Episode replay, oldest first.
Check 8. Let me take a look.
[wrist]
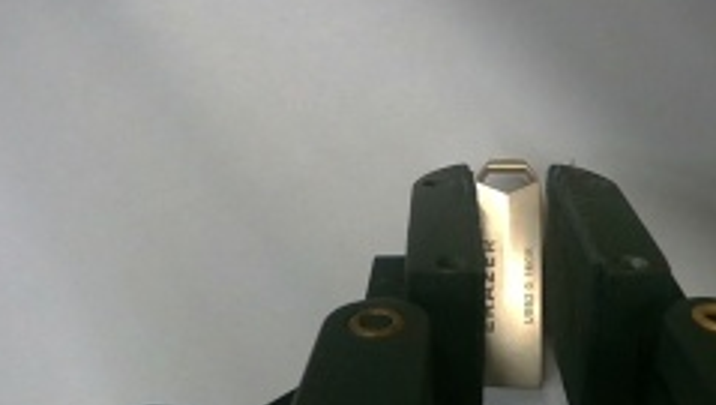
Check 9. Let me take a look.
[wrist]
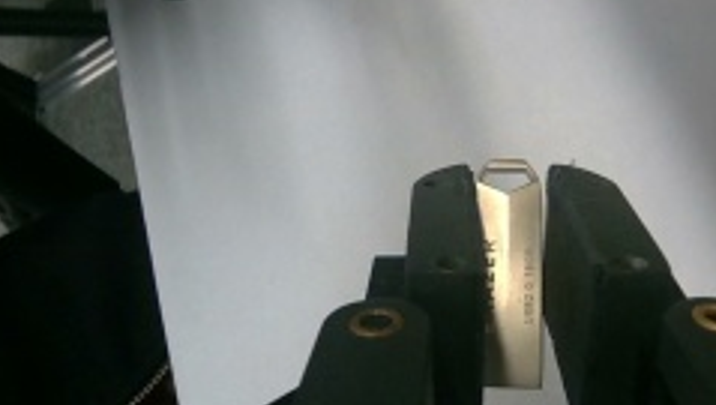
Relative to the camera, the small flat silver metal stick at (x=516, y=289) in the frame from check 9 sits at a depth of 9.4 centimeters.
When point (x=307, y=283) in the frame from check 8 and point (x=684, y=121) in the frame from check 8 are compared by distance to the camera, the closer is point (x=684, y=121) in the frame from check 8.
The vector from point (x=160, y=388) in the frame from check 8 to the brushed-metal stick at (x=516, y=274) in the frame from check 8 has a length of 7.6 centimeters.
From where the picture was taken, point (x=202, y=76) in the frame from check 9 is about 30.1 centimeters away.
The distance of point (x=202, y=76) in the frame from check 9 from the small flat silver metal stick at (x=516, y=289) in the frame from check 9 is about 23.5 centimeters.
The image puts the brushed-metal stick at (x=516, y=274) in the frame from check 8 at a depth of 9.4 centimeters.
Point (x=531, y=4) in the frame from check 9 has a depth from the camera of 23.0 centimeters.
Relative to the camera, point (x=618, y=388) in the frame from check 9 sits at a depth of 7.8 centimeters.
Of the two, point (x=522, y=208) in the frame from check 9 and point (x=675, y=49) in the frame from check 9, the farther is point (x=675, y=49) in the frame from check 9.
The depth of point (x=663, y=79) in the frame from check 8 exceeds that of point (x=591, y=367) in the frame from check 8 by 3.0 centimeters.
